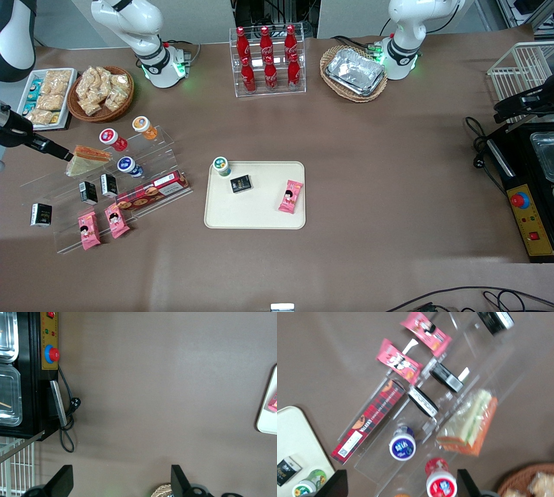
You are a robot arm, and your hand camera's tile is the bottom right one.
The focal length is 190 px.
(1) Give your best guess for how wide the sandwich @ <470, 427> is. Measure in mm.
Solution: Approximately 71 mm.
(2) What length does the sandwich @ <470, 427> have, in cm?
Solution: 13.7 cm.
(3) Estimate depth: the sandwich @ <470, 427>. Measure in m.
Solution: About 0.317 m from the camera.
